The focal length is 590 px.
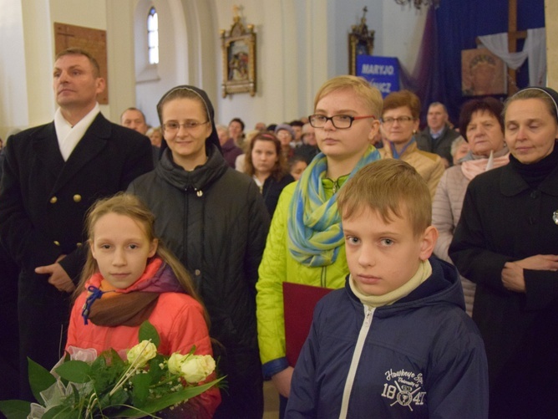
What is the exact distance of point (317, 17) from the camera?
10.8 m

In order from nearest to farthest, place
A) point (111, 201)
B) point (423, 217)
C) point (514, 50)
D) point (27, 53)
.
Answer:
point (423, 217)
point (111, 201)
point (27, 53)
point (514, 50)

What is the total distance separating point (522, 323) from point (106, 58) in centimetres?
632

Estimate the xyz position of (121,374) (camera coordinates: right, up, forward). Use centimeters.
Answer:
(-42, -44, 154)

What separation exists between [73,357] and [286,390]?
0.80m

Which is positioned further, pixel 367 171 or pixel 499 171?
pixel 499 171

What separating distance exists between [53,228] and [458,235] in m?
1.85

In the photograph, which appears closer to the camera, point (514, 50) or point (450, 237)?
point (450, 237)

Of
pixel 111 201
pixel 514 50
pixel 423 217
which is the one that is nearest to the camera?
pixel 423 217

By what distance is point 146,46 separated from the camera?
562 inches

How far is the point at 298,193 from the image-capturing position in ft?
7.23

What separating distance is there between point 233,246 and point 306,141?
18.0 feet

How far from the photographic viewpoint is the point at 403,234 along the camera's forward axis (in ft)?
5.15

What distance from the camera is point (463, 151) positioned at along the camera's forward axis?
432 centimetres

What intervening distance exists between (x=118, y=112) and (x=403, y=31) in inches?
348

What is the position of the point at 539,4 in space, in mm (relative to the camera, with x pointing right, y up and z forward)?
(5683, 4471, 12922)

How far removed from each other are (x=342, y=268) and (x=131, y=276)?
29.7 inches

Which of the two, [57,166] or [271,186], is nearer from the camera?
[57,166]

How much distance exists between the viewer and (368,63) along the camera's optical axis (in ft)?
31.0

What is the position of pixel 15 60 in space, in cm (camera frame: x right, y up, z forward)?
(-331, 187, 730)

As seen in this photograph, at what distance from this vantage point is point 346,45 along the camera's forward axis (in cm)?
1275

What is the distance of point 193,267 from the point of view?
93.2 inches

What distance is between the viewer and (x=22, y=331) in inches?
109
